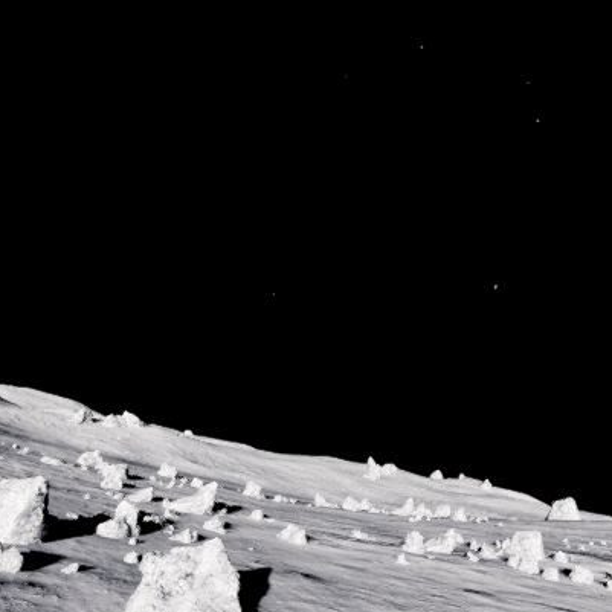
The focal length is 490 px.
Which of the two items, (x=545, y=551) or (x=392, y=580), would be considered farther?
(x=545, y=551)

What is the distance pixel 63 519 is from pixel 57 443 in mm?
52610

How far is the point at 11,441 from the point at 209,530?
32.1m

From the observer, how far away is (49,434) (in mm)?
68655

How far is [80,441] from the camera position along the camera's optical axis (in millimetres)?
68478

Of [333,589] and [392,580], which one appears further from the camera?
[392,580]

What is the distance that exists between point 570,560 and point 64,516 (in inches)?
789

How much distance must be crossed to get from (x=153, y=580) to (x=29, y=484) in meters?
5.05

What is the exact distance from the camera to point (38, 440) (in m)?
57.7

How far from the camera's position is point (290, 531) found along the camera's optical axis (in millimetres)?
16532

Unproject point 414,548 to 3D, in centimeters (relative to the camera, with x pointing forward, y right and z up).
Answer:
(1727, 419, -939)

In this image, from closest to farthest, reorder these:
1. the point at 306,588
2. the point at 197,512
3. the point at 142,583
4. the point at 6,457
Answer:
the point at 142,583 < the point at 306,588 < the point at 197,512 < the point at 6,457

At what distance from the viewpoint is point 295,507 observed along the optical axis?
2928 cm

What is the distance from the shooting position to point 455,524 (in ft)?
95.9

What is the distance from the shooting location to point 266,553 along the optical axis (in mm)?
13591

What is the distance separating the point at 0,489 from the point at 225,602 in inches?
249

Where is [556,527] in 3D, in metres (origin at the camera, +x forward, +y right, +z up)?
(31.78, 18.25, -16.22)

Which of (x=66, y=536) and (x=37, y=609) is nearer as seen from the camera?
(x=37, y=609)

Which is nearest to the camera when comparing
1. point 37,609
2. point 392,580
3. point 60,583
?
point 37,609

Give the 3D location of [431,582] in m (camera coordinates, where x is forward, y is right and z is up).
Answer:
(12.85, 3.64, -8.05)

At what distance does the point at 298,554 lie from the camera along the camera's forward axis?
14.1 metres

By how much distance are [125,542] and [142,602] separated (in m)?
5.92

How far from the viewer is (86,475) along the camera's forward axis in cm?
2680
